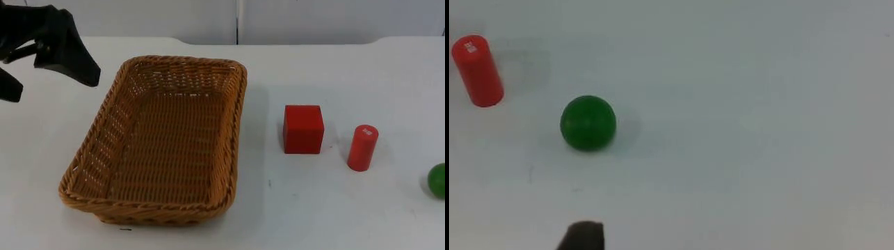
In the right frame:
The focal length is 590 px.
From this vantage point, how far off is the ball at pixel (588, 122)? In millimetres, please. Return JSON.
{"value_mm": 448}
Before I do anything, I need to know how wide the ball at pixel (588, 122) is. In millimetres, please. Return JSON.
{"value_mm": 43}
